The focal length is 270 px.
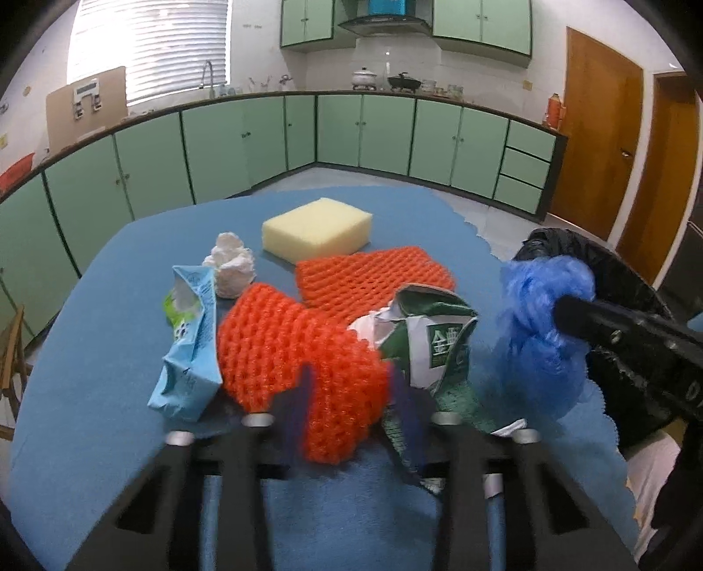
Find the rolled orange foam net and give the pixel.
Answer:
(290, 347)

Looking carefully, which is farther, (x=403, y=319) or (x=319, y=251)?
(x=319, y=251)

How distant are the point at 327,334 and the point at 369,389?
0.119 feet

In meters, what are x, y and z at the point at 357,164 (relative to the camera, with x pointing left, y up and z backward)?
(-0.052, 1.191, -2.194)

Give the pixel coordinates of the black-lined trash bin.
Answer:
[614, 263]

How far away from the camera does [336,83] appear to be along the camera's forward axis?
7.133ft

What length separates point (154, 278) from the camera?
9.40 inches

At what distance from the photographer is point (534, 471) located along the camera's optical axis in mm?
48

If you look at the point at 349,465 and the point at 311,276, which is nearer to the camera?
the point at 349,465

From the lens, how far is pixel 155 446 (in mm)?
116

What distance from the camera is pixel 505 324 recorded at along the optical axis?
13.5 cm

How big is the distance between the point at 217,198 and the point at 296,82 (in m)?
1.78

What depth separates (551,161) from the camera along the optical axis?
4.464ft

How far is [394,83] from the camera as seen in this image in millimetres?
1727

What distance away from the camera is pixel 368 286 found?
0.680 ft

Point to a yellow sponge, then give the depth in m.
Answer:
(316, 230), 0.243 m

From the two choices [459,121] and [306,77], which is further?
[306,77]

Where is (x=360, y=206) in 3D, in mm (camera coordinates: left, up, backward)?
(-13, 131, -368)

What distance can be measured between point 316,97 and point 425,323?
2.57m

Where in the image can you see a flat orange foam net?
[373,280]
